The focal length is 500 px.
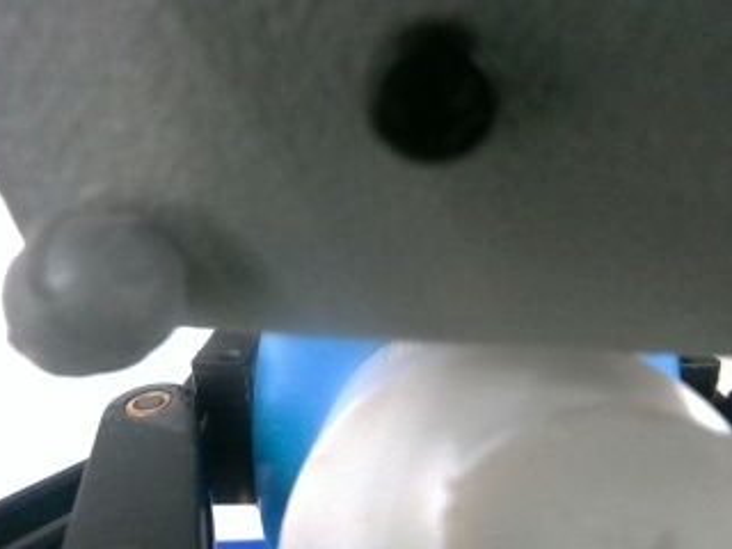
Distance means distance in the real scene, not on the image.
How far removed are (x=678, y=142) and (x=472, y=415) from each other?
0.035m

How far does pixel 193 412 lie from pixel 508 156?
0.220ft

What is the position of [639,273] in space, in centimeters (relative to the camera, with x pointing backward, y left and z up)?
(-4.8, -2.7, 0.0)

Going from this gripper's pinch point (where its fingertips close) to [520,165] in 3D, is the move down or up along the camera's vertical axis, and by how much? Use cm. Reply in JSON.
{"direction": "up", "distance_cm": 1.7}

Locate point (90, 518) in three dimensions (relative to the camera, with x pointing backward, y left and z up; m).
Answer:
(-0.064, 0.035, -0.031)

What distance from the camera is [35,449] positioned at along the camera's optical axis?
0.996 feet

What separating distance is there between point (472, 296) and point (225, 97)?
0.098 ft

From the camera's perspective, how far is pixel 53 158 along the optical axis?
46 mm

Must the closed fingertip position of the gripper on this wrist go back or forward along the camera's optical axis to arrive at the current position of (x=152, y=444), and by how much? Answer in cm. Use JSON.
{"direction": "back", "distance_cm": 3.7}

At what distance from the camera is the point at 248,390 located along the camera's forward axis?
89 mm

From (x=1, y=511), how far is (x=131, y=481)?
0.070ft

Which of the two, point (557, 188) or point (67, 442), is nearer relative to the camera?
point (557, 188)

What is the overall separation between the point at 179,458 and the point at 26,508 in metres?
0.024

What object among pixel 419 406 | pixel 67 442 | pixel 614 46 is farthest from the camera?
pixel 67 442

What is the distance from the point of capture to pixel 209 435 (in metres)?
0.090

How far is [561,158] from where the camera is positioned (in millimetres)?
43

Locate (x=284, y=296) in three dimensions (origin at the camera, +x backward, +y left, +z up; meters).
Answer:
(-0.052, 0.008, -0.002)

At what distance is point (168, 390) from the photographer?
3.49 inches

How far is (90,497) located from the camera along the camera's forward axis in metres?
0.067

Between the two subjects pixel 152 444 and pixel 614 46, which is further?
pixel 152 444

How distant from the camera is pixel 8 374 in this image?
30.0cm

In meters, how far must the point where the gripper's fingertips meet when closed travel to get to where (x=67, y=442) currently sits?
0.288

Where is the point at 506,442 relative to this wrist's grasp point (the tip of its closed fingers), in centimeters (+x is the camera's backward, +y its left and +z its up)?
(5.9, -0.2, -1.1)

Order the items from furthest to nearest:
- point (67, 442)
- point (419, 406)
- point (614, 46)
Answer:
point (67, 442)
point (419, 406)
point (614, 46)

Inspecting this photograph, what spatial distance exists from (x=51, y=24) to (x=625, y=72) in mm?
47

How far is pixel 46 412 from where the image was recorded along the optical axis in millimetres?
302

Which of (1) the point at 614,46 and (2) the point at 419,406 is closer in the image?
(1) the point at 614,46
